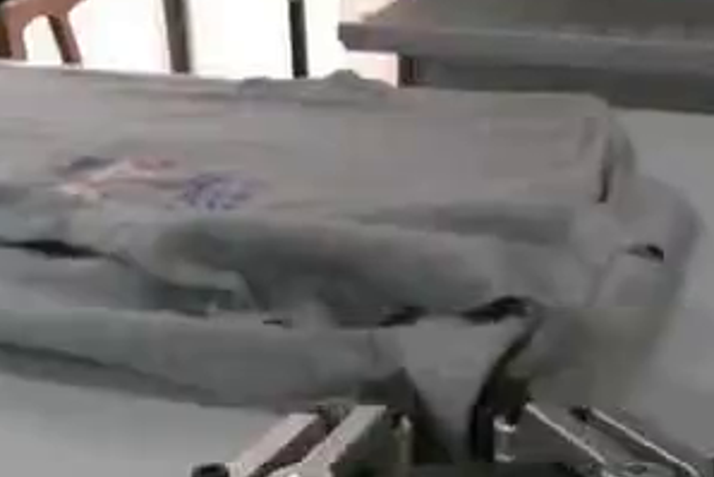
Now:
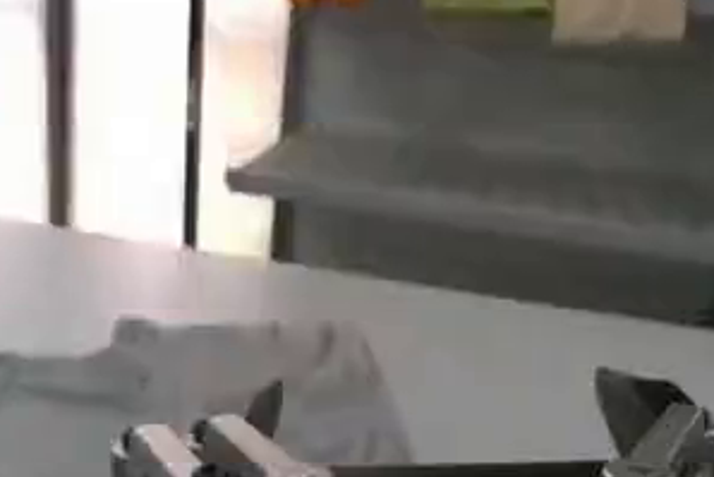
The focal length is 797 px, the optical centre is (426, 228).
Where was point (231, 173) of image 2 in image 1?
[346, 28]
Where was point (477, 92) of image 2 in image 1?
out of view
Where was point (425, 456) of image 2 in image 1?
[601, 310]
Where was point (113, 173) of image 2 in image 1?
[235, 59]
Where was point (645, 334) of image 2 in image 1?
out of view
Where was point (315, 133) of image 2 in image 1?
out of view
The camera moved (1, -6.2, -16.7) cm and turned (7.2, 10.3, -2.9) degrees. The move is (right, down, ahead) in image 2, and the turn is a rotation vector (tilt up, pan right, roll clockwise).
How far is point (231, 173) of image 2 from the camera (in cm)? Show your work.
Match in image 1: (346, 28)
Lens distortion: small
With the camera's turn undone = (346, 28) rotated by (-7.2, -10.3, 2.9) degrees = (209, 120)
Shift in y = 120 - 173 = -53 px
Pixels from centre = 120 - 228 = -108 px
Depth = (focal length * move down - pixels from centre * move ahead) / shift = (797 * (-6.2) - (-108) * (-16.7)) / (-53) = (-4941.4 - 1803.6) / (-53) = -6745 / (-53) = 127.3 cm
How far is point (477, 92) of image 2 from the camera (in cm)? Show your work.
Match in image 1: out of view, so can't triangulate
Depth by eye: about 154.5 cm
